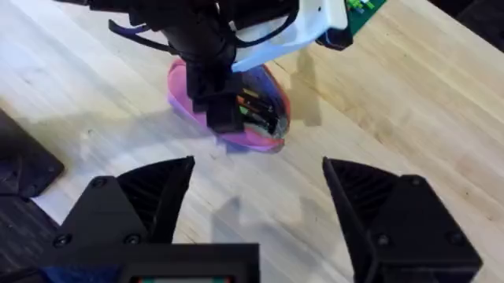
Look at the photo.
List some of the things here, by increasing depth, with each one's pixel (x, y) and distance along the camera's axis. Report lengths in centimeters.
pink pencil pouch: [258, 79]; 44.4 cm
green tray: [357, 20]; 56.9 cm

